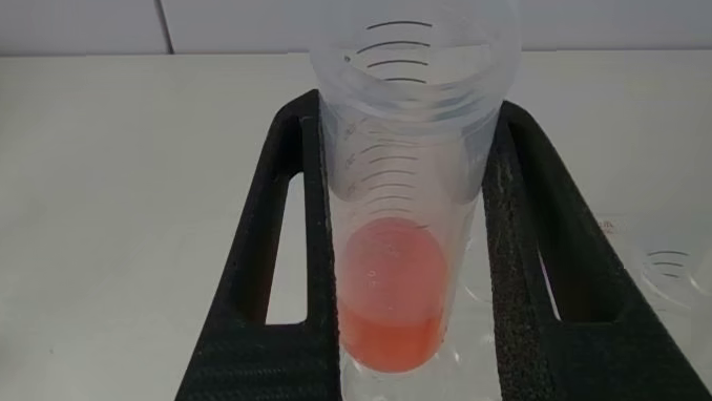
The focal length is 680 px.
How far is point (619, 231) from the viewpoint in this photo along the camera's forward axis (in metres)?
0.32

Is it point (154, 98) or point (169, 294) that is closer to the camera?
point (169, 294)

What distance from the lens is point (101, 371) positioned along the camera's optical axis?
0.942 ft

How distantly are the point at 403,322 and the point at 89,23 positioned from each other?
323 millimetres

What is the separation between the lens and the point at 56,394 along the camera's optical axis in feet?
0.92

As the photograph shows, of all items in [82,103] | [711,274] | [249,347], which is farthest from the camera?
[82,103]

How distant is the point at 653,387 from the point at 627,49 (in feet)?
1.22

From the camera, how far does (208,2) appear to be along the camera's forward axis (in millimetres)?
375

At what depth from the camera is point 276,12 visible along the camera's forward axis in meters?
0.38

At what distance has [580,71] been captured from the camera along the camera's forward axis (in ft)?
1.29

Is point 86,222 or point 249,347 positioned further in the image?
point 86,222

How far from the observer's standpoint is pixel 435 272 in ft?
0.44

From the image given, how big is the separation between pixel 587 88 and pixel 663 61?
0.06 metres

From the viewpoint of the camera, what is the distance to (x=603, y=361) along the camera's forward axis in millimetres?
75

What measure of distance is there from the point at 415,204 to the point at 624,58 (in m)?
0.33

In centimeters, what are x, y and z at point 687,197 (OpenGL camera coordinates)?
(16.3, 0.2, -33.5)

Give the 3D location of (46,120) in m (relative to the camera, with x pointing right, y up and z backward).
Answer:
(-0.174, 0.045, -0.376)

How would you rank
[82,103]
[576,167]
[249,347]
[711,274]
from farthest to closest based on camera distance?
[82,103] > [576,167] > [711,274] > [249,347]

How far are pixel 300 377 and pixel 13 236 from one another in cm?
30.0

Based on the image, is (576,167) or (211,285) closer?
(211,285)

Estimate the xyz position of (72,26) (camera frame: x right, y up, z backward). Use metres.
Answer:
(-0.167, 0.103, -0.390)

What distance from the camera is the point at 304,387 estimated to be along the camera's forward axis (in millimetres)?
74

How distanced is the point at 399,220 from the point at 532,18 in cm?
30.0
